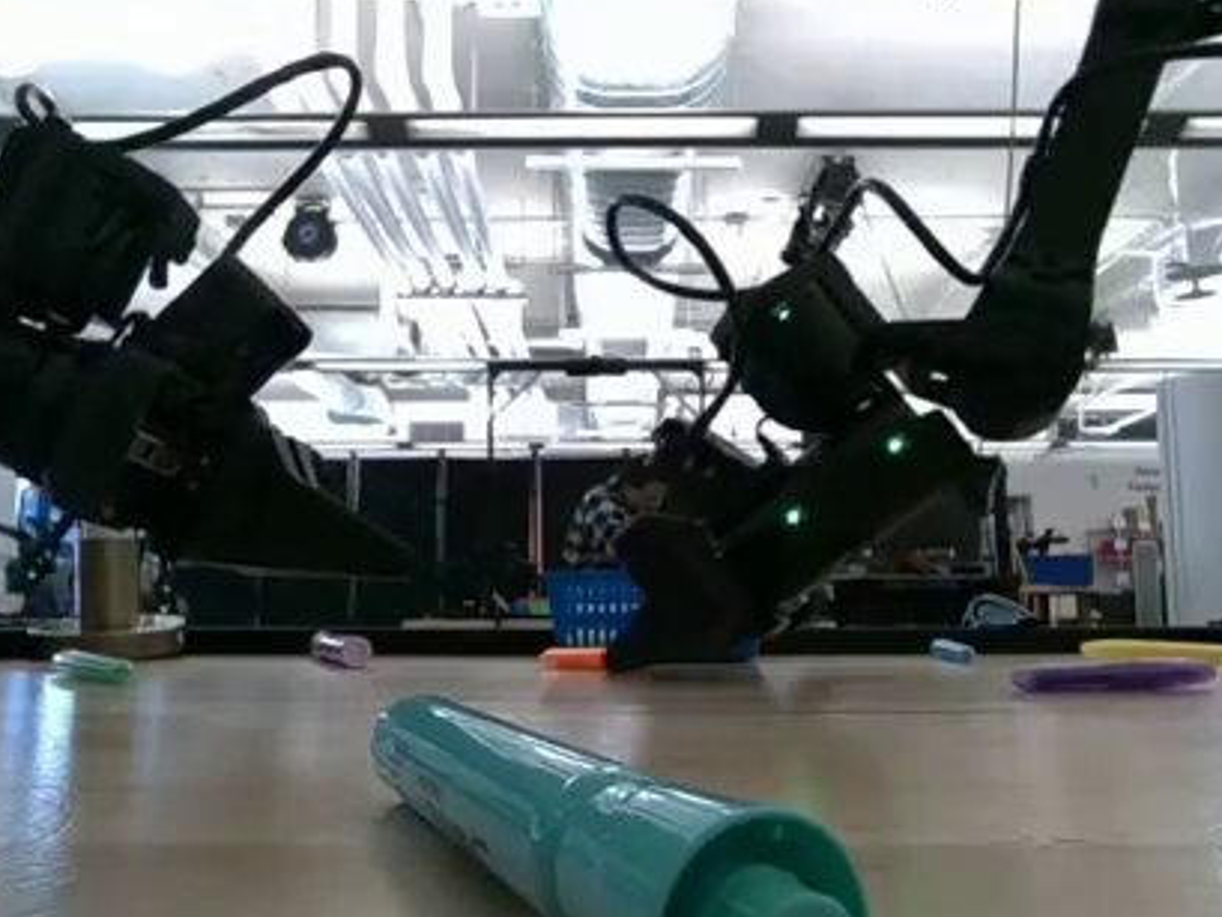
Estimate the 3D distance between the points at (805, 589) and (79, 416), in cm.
32.6
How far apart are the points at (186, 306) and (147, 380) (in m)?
0.088
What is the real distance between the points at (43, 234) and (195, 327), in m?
0.070
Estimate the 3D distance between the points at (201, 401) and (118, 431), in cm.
7.8
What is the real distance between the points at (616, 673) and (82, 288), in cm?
30.9
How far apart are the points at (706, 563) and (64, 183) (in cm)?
30.6
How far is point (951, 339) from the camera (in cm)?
43.0
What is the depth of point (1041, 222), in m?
0.449
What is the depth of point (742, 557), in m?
0.480
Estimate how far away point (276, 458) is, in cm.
36.9
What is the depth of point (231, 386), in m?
0.402
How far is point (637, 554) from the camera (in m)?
0.435
